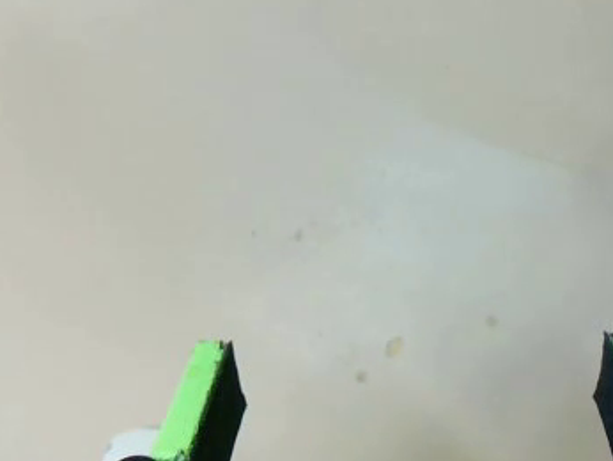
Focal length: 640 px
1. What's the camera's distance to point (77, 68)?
roughly 41.9 centimetres
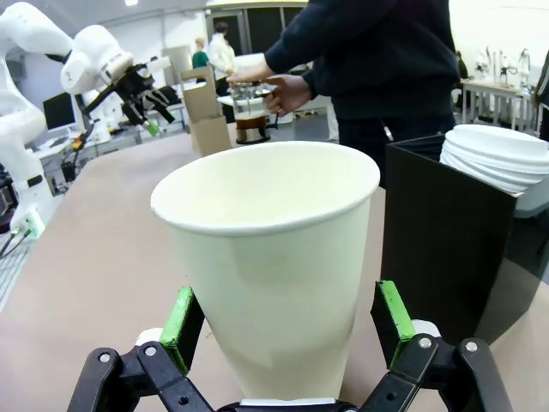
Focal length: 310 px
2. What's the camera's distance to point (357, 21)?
roughly 45.5 centimetres
